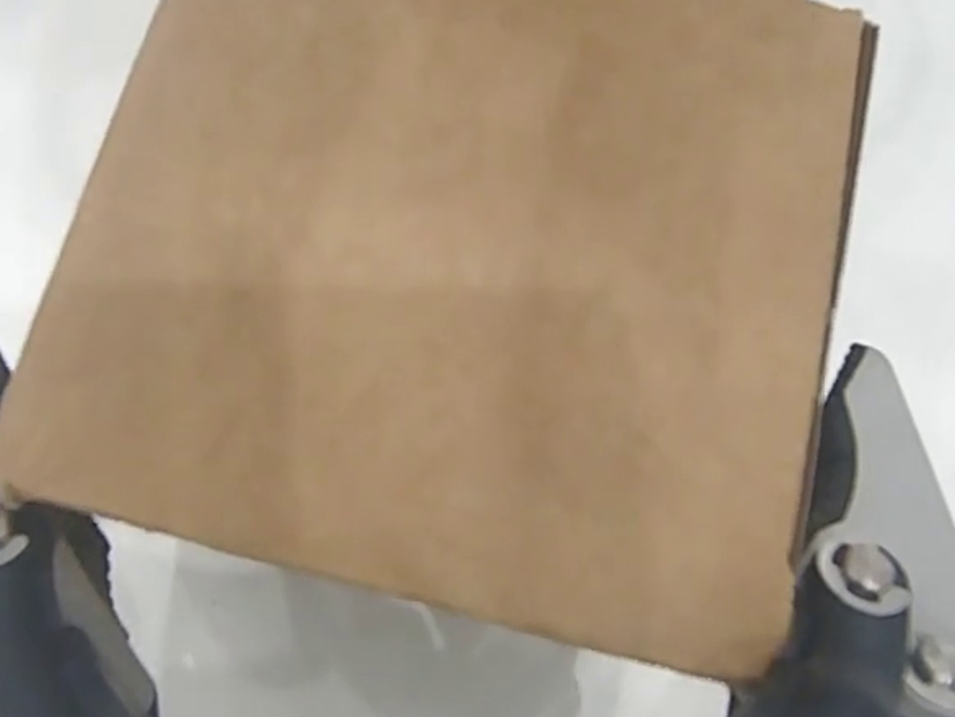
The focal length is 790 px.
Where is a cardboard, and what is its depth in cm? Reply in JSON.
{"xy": [444, 281], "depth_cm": 7.9}
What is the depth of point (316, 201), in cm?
8.0
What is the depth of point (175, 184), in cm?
8.0
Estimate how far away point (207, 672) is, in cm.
14.2
